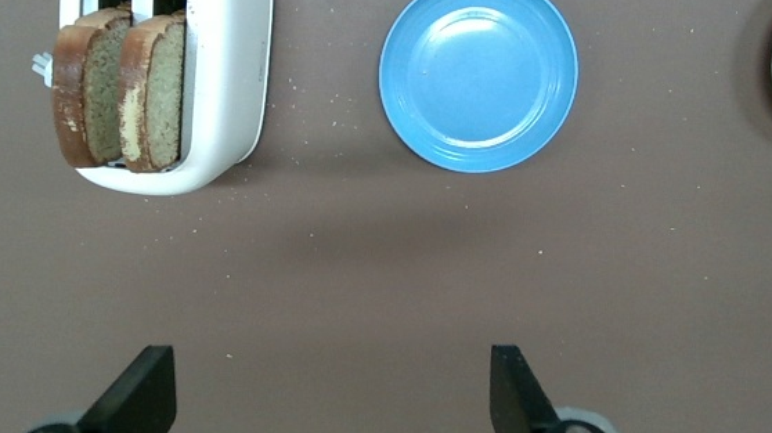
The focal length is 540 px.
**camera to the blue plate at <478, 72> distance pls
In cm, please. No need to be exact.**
About 55cm.

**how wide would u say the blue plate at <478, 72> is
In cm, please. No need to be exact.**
About 20cm.

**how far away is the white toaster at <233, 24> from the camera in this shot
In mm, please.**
About 411mm.

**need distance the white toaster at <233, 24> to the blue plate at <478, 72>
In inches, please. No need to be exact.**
About 10in.

